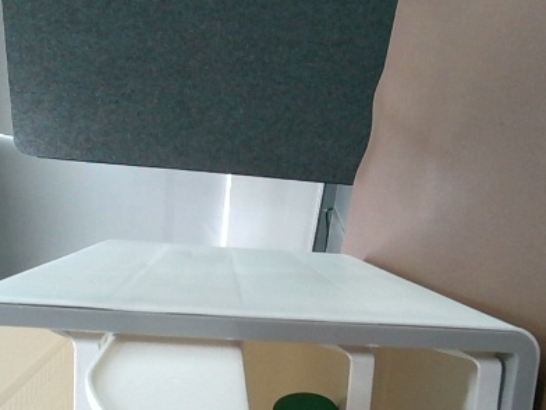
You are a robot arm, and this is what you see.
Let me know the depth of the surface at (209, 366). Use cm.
23.2 centimetres
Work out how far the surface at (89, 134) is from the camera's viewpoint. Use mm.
2688 millimetres
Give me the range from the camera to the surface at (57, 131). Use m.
2.674 metres
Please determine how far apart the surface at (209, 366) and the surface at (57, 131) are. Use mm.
2691 millimetres
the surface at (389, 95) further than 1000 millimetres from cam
Nope
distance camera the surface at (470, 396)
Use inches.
11.0 inches
